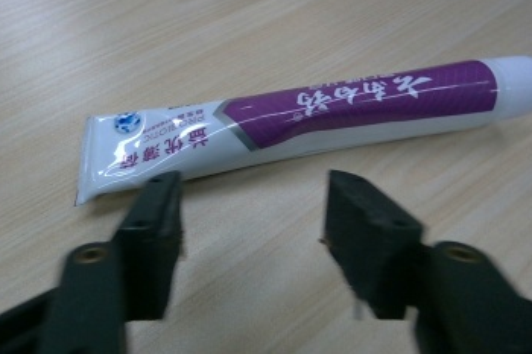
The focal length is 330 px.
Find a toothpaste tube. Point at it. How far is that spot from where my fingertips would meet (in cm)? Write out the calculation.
Where the fingertips would meet: pixel (256, 193), depth ≈ 11.4 cm
Toothpaste tube: pixel (204, 139), depth ≈ 13.4 cm
Forward = object depth - fingertip depth = 13.4 - 11.4 = 2.0 cm
Right of the fingertips ≈ -1.9 cm
Down from the fingertips ≈ -2.1 cm
Total distance = sqrt(forward^2 + right^2 + down^2) = sqrt(2.0^2 + (-1.9)^2 + (-2.1)^2) = 3.5 cm
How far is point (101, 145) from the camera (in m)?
0.15
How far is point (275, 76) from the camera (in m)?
0.18
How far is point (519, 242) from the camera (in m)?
0.13
